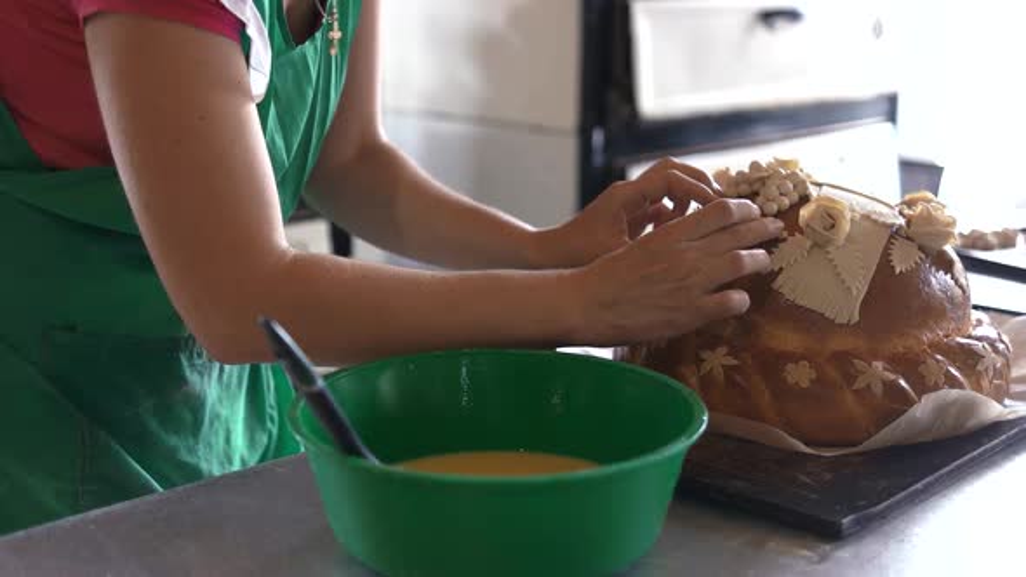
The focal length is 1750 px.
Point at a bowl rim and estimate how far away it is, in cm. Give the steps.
Location: (513, 480)
Edges: (291, 424), (708, 421)
Apparent size = sqrt((708 - 291)**2 + (424 - 421)**2) = 417 px
Real size ~ 25.1 cm
Distance = focal length * real size / apparent size = 1750 * 25.1 / 417 = 105.3 cm
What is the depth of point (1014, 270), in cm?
158.3
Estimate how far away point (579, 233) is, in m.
1.363
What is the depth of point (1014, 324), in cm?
141.0
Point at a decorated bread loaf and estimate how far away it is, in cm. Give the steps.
Location: (840, 317)
Edges: (618, 355), (966, 292)
Apparent size = sqrt((966 - 618)**2 + (355 - 292)**2) = 354 px
Real size ~ 24.9 cm
Distance = focal length * real size / apparent size = 1750 * 24.9 / 354 = 123.1 cm
